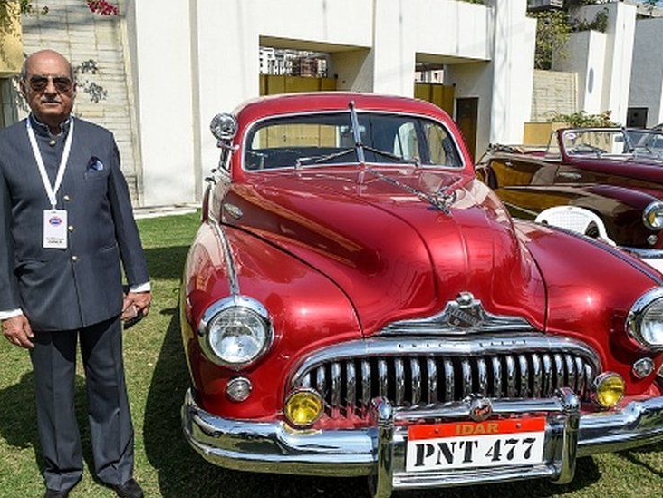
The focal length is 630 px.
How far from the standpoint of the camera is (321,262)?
8.11 ft

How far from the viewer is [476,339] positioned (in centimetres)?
220

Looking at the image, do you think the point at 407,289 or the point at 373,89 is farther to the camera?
the point at 373,89

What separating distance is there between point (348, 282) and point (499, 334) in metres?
0.57

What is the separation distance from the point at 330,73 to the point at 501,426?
12.1m

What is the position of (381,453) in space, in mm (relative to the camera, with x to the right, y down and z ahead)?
(161, 656, 2028)

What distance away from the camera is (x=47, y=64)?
219 centimetres

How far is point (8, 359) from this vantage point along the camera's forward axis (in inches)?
157

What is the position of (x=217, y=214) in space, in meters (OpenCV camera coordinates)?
(-0.64, -0.19, 3.53)

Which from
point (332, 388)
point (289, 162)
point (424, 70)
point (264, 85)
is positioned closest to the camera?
point (332, 388)

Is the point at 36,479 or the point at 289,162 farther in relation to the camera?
the point at 289,162

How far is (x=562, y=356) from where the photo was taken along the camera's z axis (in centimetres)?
227

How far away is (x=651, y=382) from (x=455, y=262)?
97cm

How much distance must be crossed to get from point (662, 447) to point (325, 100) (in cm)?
255

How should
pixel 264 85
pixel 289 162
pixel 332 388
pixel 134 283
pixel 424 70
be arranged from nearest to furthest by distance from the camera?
1. pixel 332 388
2. pixel 134 283
3. pixel 289 162
4. pixel 264 85
5. pixel 424 70

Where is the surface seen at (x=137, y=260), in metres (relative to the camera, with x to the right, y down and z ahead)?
(-0.78, 0.05, 2.50)

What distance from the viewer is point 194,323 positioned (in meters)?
2.13

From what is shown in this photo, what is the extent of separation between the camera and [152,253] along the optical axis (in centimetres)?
689

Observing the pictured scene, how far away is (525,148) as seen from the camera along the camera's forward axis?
819 centimetres

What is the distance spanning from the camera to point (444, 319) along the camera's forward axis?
2199 millimetres

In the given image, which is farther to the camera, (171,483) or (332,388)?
(171,483)

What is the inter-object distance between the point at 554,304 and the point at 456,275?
428 mm

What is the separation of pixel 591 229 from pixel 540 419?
9.33 ft
